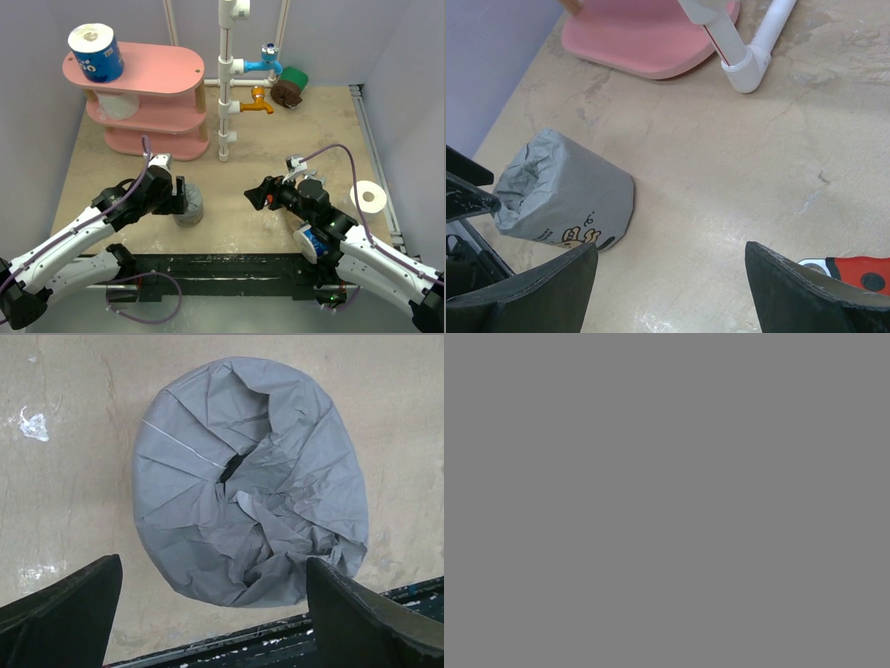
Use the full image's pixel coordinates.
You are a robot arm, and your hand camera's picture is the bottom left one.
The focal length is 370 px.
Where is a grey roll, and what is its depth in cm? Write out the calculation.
Pixel: (248, 482)
Opposite edges: (244, 357), (254, 608)
Span in pixels = sqrt((254 - 244)^2 + (608 - 357)^2) = 251 px
Physical span: about 10.5 cm
Depth = focal length * physical span / span in pixels = 370 * 10.5 / 251 = 15.5 cm
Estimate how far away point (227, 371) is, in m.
0.149
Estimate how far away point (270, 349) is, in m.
0.263
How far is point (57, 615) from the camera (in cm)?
9.1
